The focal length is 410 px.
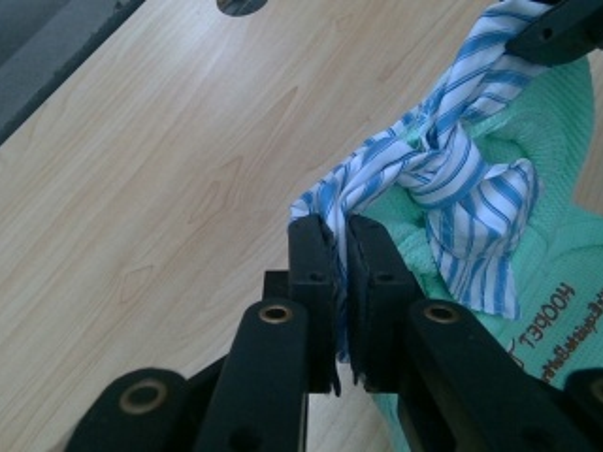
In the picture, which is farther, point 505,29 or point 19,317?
point 19,317

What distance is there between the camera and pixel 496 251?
137mm

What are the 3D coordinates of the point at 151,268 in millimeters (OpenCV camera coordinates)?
(-100, 28, 269)

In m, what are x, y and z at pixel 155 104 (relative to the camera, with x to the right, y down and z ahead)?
(-0.117, -0.097, 0.321)

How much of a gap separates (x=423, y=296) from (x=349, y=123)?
0.232m

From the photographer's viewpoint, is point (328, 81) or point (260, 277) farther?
point (328, 81)

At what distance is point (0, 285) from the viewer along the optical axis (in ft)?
0.913

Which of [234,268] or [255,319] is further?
[234,268]

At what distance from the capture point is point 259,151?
0.293 meters

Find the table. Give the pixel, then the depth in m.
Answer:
[127, 189], 0.295 m

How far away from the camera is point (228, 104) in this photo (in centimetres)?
31.2

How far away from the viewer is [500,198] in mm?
116

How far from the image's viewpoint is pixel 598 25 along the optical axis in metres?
0.116

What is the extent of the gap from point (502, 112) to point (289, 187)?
17.2cm

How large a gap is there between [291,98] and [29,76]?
3.778 feet

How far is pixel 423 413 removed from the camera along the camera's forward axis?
0.067 meters

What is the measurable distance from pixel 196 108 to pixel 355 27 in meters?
0.142

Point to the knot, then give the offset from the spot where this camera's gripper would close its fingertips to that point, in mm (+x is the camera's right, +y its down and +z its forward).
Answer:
[441,164], offset (28, -22, -11)

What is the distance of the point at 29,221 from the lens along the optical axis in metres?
0.295
